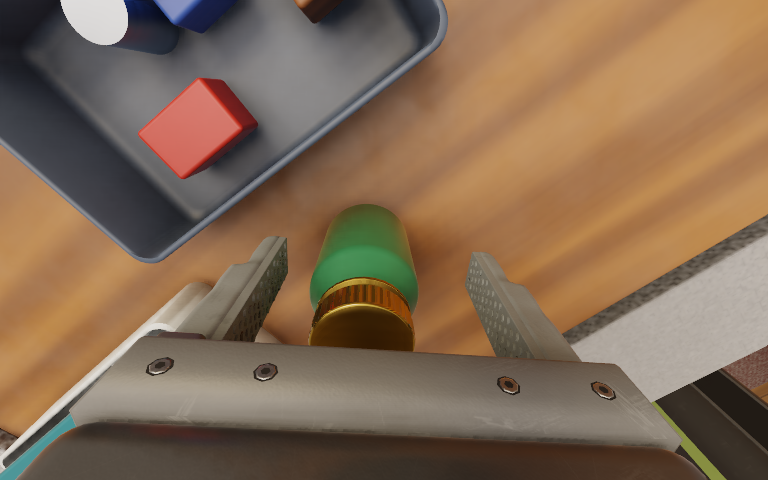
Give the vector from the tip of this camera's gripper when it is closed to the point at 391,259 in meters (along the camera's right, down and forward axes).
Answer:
(0.005, -0.003, -0.030)

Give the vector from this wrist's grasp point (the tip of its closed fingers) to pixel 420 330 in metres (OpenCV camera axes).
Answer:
(0.028, 0.052, 0.063)

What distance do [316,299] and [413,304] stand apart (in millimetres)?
41

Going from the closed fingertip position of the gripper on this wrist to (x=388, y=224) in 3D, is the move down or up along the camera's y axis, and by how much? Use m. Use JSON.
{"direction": "up", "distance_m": 0.019}

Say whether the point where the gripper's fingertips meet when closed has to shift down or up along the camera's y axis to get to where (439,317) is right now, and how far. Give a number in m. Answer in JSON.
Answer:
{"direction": "down", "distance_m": 0.042}

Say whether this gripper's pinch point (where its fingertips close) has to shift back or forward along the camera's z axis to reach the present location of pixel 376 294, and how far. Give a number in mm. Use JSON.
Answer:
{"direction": "back", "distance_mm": 52}

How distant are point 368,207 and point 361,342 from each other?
0.276 ft

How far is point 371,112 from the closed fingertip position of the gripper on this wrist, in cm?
7.6

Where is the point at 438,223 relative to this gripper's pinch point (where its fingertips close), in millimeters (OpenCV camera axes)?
(35, -21, 31)

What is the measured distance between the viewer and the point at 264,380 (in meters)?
0.07

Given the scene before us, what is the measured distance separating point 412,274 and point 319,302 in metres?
0.04

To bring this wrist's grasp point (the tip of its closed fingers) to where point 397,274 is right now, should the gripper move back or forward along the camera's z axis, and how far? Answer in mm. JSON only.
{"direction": "back", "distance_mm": 32}

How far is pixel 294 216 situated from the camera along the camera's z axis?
0.623 feet

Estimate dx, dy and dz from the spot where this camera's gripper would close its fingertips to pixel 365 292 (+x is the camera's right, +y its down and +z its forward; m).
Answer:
(-0.004, 0.007, -0.051)

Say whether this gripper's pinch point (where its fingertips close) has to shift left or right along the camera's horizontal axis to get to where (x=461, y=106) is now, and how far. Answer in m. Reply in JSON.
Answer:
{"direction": "right", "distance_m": 0.042}

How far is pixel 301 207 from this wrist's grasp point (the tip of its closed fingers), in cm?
5.9

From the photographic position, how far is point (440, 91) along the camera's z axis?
0.17m

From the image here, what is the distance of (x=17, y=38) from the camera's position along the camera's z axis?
0.465 ft

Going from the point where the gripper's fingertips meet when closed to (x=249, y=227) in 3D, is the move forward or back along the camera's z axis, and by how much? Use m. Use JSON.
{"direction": "forward", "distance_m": 0.028}

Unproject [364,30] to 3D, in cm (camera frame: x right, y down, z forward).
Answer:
(-0.9, -9.6, 15.1)
